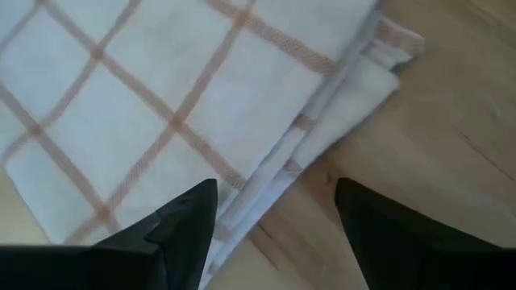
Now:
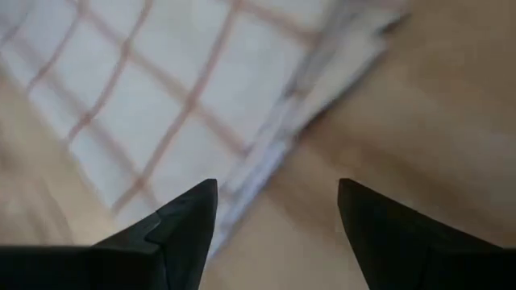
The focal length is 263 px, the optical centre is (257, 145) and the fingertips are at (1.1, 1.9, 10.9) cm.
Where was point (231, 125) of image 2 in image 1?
[225, 156]
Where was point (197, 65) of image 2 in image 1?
[186, 82]
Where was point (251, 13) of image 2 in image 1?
[258, 32]
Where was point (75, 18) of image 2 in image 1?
[30, 12]
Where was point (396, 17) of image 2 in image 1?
[408, 57]
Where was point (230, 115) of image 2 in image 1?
[227, 144]
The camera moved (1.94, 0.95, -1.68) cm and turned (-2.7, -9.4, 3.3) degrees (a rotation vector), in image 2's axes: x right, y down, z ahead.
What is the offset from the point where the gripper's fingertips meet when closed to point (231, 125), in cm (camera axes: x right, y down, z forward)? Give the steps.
Match in image 1: (225, 156)
Lens distortion: small
Without the rotation = (225, 156) rotated by (2.7, 9.4, -3.3) degrees = (269, 144)
Shift in x = 269 - 231 = 38 px
Pixels from centre = 269 - 257 = 12 px
Depth = (focal length * move right - pixels from centre * move ahead) / shift = (263 * 1.94 - 12 * (-1.68)) / 38 = (510.22 - (-20.16)) / 38 = 530.38 / 38 = 14.0 cm
Right of the camera = (x - centre x) * depth / focal length = (231 - 257) * 14.0 / 263 = -1.4 cm
Down from the camera = (y - centre y) * depth / focal length = (125 - 145) * 14.0 / 263 = -1.1 cm
Offset = (right, down, depth) - fingertips = (-1.4, -1.1, 14.0) - (1.1, 1.9, 10.9) = (-2.5, -3.0, 3.1) cm
Between the fingers? no
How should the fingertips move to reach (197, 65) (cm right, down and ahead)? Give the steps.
Match in image 1: (186, 82)
Lens distortion: small
Without the rotation = (186, 82) rotated by (2.7, 9.4, -3.3) degrees = (226, 74)
Shift in x = 226 - 197 = 29 px
Pixels from centre = 226 - 257 = -31 px
Depth = (focal length * move right - pixels from centre * move ahead) / shift = (263 * 1.94 - (-31) * (-1.68)) / 29 = (510.22 - 52.08) / 29 = 458.14 / 29 = 15.8 cm
Right of the camera = (x - centre x) * depth / focal length = (197 - 257) * 15.8 / 263 = -3.6 cm
Down from the camera = (y - centre y) * depth / focal length = (65 - 145) * 15.8 / 263 = -4.8 cm
Offset = (right, down, depth) - fingertips = (-3.6, -4.8, 15.8) - (1.1, 1.9, 10.9) = (-4.7, -6.7, 4.9) cm
Between the fingers? no
